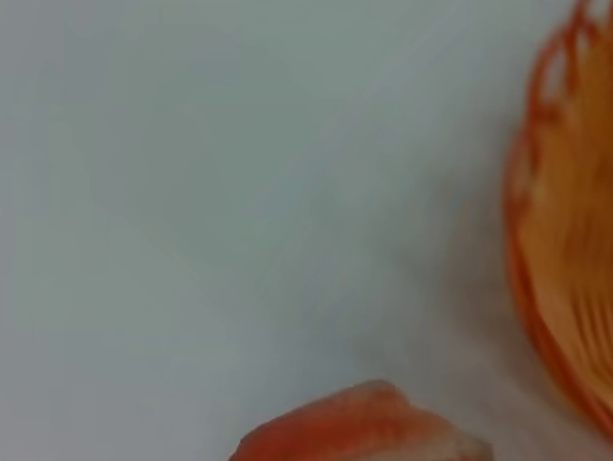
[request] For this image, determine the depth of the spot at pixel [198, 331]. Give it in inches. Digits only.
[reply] 11.5
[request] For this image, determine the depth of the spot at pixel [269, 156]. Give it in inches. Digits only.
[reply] 12.8
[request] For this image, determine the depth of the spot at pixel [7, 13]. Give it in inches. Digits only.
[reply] 13.7
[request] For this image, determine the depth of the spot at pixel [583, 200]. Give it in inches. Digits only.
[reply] 12.3
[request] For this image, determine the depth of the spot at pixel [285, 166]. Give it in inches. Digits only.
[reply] 12.7
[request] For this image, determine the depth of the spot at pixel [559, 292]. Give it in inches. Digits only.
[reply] 11.4
